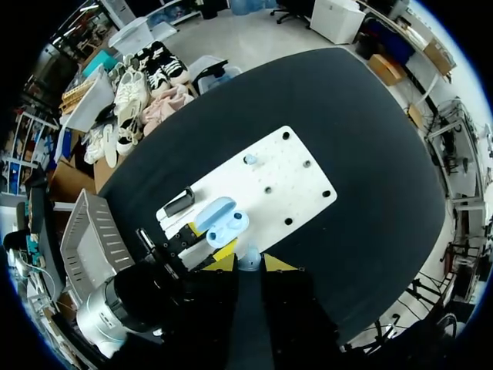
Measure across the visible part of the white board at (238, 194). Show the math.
Real span ≈ 15.9 cm
Edges: (219, 165), (272, 244)
Span in the image = √((272 − 219)² + (244 − 165)²) = 95 px
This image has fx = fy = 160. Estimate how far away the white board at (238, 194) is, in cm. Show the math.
Distance from the camera = focal length × real span / span in the image = 160 × 15.9 / 95 = 26.8 cm
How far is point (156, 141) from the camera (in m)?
0.296
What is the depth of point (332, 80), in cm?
28.3
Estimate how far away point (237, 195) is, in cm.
26.6
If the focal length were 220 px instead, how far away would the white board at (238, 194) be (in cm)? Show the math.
Distance from the camera = focal length × real span / span in the image = 220 × 15.9 / 95 = 36.8 cm
